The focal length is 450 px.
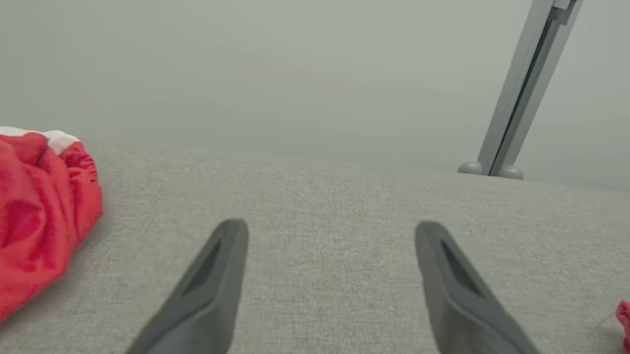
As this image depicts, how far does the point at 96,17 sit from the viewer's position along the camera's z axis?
64.1 cm

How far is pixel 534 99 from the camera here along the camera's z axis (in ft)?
2.183

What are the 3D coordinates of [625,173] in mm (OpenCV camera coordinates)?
(528, -7, 716)

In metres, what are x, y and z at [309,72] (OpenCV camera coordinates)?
(-0.006, -0.152, 0.662)

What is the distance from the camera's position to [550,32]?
624 millimetres

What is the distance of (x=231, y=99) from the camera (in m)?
0.690

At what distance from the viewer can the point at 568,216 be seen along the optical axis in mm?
355

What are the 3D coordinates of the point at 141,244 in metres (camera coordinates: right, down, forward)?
(-0.104, 0.041, 0.274)

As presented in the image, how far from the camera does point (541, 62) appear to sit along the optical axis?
2.108 ft

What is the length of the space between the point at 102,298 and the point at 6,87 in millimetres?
618

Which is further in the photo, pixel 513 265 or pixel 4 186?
pixel 513 265

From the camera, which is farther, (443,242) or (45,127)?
(45,127)

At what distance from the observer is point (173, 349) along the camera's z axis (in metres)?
0.072

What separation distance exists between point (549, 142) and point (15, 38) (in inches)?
32.21

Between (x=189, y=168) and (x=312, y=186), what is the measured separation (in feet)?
0.332

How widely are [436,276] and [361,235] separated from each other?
0.215 m

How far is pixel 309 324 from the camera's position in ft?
0.746

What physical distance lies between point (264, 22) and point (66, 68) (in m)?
0.303

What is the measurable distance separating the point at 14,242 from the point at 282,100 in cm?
48.4

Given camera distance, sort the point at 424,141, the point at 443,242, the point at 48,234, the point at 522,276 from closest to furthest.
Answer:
1. the point at 443,242
2. the point at 48,234
3. the point at 522,276
4. the point at 424,141

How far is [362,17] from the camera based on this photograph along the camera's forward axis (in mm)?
620

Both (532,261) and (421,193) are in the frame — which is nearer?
(532,261)

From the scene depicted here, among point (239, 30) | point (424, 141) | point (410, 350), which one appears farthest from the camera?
point (424, 141)
